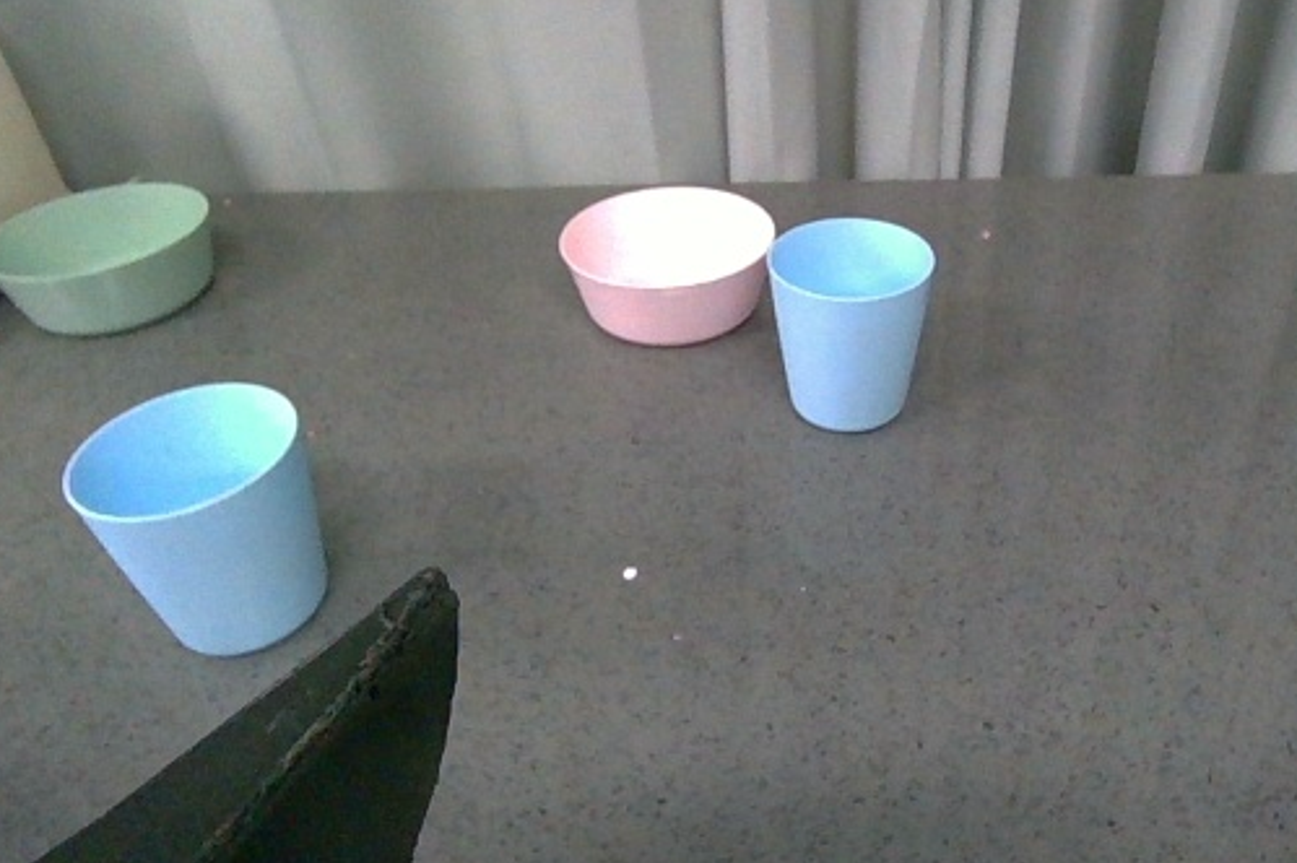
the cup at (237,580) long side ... 10.2 cm
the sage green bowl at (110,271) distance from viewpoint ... 57.0 cm
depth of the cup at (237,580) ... 36.7 cm
